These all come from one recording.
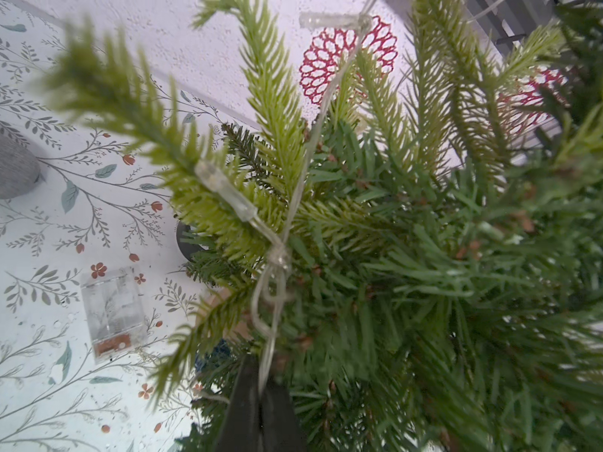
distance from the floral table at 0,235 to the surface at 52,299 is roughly 8.0 cm
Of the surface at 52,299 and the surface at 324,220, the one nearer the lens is the surface at 324,220.
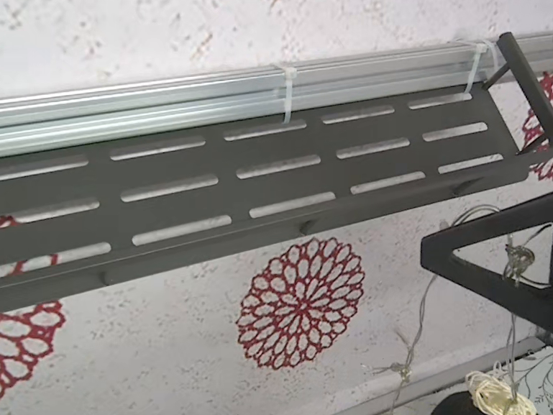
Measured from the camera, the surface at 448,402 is 60.7 cm away.
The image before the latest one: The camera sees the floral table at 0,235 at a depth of 21.3 cm.
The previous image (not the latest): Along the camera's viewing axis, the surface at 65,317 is 22.7 cm out.
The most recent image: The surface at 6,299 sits 27.4 cm from the camera.
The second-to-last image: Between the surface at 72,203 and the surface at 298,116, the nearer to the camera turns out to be the surface at 298,116.
